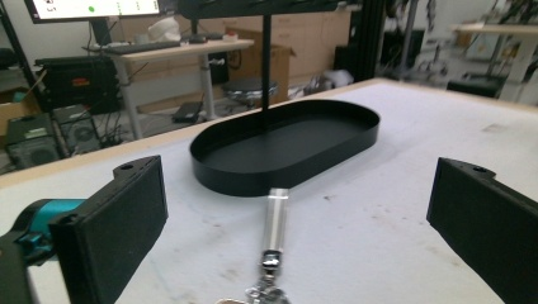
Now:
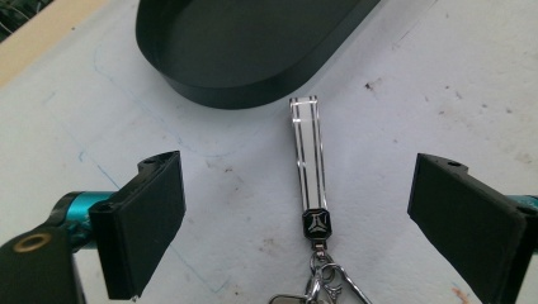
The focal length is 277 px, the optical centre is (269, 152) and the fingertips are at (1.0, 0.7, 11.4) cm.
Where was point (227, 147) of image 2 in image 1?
[221, 214]
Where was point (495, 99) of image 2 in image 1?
[411, 216]
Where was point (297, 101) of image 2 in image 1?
[275, 189]
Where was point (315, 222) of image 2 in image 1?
[270, 258]
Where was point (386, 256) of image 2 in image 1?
[321, 295]
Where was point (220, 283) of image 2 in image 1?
[181, 294]
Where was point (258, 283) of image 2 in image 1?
[211, 298]
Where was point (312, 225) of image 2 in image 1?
[268, 259]
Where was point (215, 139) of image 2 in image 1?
[214, 208]
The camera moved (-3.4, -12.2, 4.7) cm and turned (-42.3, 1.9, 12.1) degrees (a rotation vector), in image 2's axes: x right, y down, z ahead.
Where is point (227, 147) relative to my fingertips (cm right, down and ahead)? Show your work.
Same point in image 1: (221, 214)
Lens distortion: small
With the camera's turn undone = (221, 214) rotated by (42.3, -1.9, -12.1) degrees = (197, 8)
Shift in y = 8 - 147 = -139 px
Pixels from centre = 8 - 152 = -144 px
Depth = (focal length × move down - pixels from centre × move ahead) / shift = (277 × (-12.2) - (-144) × 4.7) / (-139) = (-3379.4 - (-676.8)) / (-139) = -2702.6 / (-139) = 19.4 cm
Right of the camera = (x - centre x) × depth / focal length = (227 - 269) × 19.4 / 277 = -2.9 cm
Down from the camera = (y - centre y) × depth / focal length = (147 - 152) × 19.4 / 277 = -0.4 cm
Offset = (right, down, depth) - fingertips = (-2.9, -0.4, 19.4) - (1.0, 0.7, 11.4) = (-3.9, -1.1, 8.0) cm
Is that point where the fingertips would close? no
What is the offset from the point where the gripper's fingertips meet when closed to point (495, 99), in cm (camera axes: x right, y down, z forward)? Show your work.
Same point in image 1: (411, 216)
Lens distortion: small
With the camera's turn undone = (411, 216) rotated by (42.3, -1.9, -12.1) degrees = (408, -39)
Shift in y = -39 - 99 = -138 px
Pixels from centre = -39 - 152 = -191 px
Depth = (focal length × move down - pixels from centre × move ahead) / shift = (277 × (-12.2) - (-191) × 4.7) / (-138) = (-3379.4 - (-897.7)) / (-138) = -2481.7 / (-138) = 18.0 cm
Right of the camera ≈ 14.9 cm
Down from the camera ≈ -3.5 cm
Offset = (right, down, depth) - fingertips = (14.9, -3.5, 18.0) - (1.0, 0.7, 11.4) = (13.9, -4.2, 6.6) cm
Is that point where the fingertips would close? no
